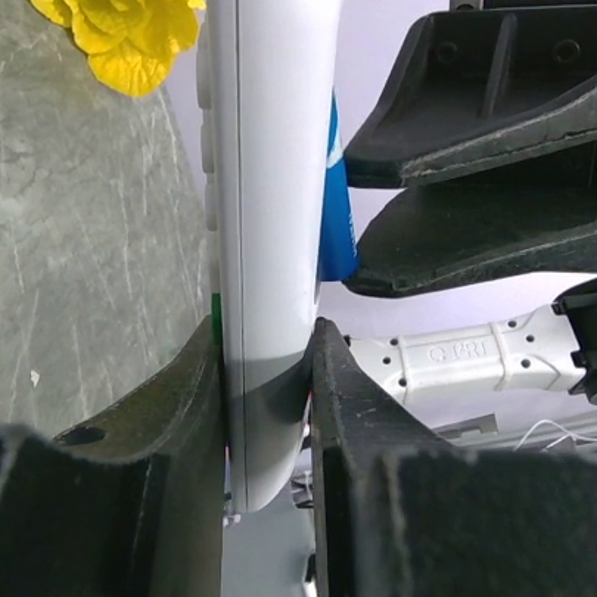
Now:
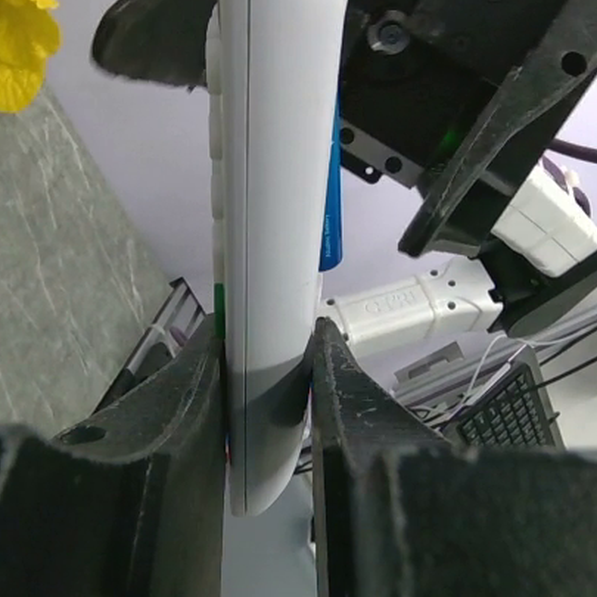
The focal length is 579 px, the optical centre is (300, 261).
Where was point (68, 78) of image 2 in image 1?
[181, 73]
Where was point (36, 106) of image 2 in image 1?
[150, 94]
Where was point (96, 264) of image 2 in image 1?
[172, 257]
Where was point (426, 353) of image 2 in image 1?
[459, 419]
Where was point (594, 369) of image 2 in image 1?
out of view
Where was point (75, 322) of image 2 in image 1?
[146, 310]
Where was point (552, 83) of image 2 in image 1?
moved
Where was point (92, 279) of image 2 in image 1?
[166, 271]
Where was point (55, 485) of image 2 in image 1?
on the gripper
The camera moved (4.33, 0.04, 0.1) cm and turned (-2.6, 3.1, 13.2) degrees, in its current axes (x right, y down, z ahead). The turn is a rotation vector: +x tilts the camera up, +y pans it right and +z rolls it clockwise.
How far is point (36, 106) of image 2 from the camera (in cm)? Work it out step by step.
In image 1: (150, 94)
Lens distortion: small
Corrected for the turn = (150, 94) rotated by (2.6, -3.1, -13.2) degrees = (76, 106)
Shift in x = 76 − 36 = 40 px
Pixels from centre = 76 − 300 = -224 px
Depth = (focal length × move right − pixels from centre × move ahead) ÷ shift = (579 × 4.33 − (-224) × 0.1) ÷ 40 = (2507.07 − (-22.4)) ÷ 40 = 2529.47 ÷ 40 = 63.2 cm
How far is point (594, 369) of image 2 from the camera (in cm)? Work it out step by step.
In image 1: out of view, so can't triangulate
Estimated depth ≈ 87.0 cm
